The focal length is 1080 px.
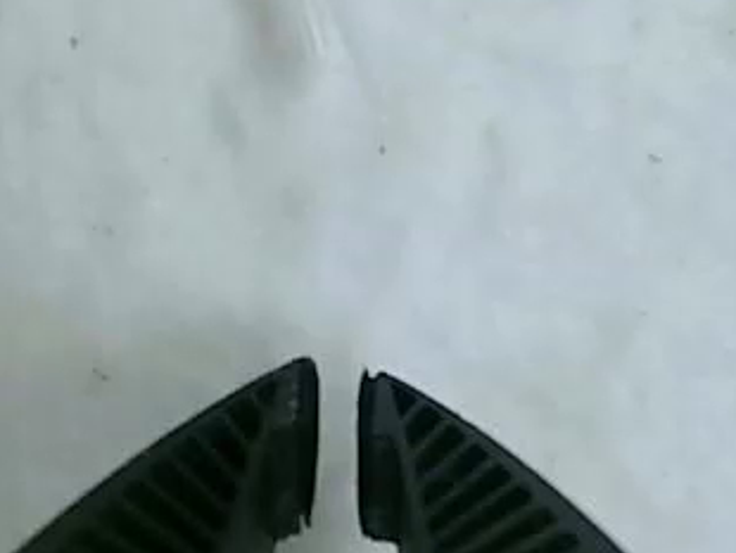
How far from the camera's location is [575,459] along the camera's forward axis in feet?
0.643

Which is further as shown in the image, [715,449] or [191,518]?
[715,449]

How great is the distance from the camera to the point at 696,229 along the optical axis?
0.207m

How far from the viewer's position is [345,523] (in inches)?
7.38

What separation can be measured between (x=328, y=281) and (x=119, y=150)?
43mm

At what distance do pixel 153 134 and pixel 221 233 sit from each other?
0.071 ft

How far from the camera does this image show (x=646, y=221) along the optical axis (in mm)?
205

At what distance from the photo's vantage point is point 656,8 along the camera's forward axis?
0.696 ft

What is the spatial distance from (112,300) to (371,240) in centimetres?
4.6

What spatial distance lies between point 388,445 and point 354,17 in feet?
0.326

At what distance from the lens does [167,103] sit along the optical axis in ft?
0.628

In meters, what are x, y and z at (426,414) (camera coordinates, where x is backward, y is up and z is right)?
(-0.129, -0.016, 0.007)

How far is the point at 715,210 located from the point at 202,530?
136 millimetres

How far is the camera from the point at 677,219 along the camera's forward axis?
207 mm

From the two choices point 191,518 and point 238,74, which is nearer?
point 191,518

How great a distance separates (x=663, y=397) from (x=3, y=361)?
0.386ft

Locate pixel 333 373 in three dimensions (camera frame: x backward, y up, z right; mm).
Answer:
(-188, -17, -6)

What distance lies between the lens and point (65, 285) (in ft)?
0.593

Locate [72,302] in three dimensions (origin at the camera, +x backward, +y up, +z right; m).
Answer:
(-0.181, -0.004, -0.050)

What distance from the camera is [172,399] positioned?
18.3cm
